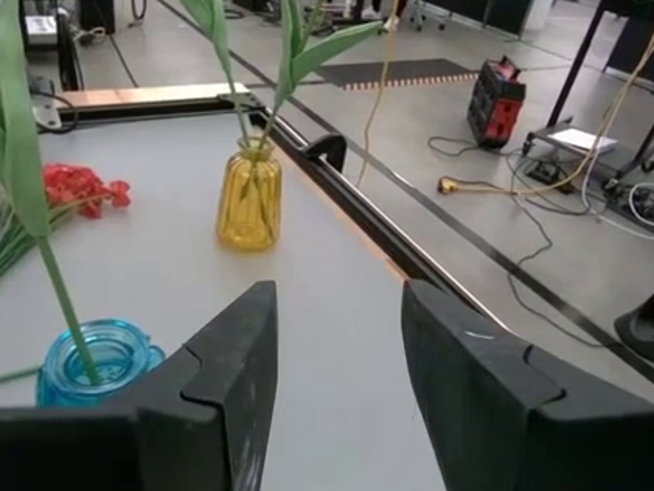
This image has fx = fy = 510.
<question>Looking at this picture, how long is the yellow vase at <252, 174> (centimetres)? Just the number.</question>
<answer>11.3</answer>
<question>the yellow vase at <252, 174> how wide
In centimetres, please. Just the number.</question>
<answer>5.9</answer>
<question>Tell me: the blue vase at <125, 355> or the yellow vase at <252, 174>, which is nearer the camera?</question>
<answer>blue vase</answer>
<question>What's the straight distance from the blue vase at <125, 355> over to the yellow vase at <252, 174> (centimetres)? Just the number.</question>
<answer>27.2</answer>
